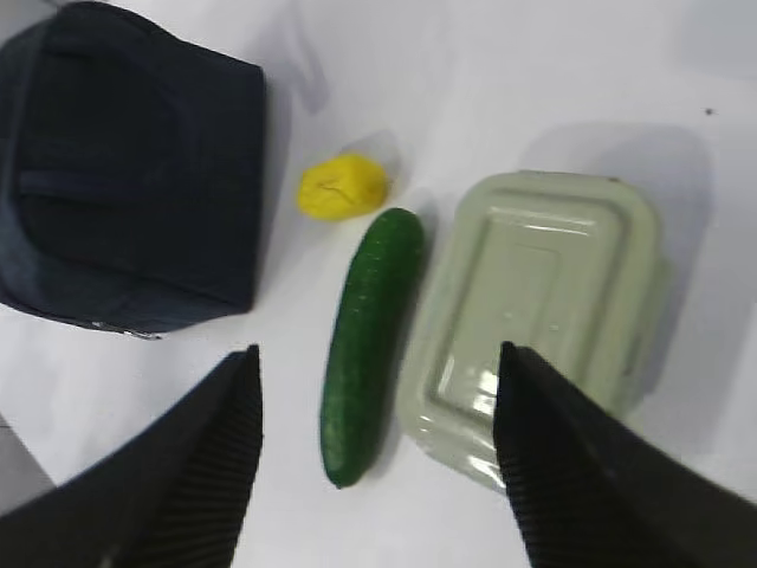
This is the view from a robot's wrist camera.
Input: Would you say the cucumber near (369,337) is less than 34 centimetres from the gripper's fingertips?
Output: yes
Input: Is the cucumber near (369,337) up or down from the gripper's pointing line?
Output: down
